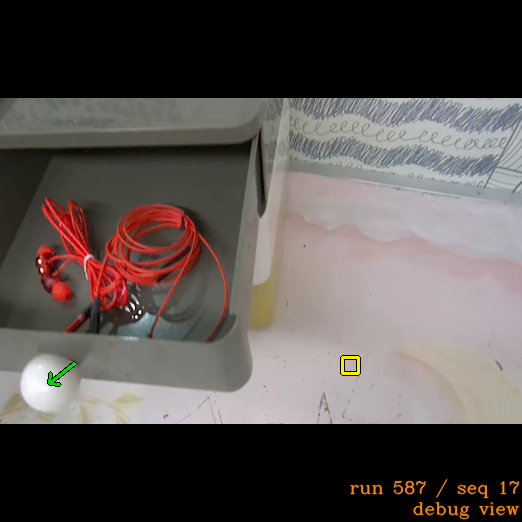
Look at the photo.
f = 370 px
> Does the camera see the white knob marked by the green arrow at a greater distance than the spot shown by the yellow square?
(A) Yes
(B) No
B
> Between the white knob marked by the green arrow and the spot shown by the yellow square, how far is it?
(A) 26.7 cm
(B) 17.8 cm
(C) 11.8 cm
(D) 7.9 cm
A
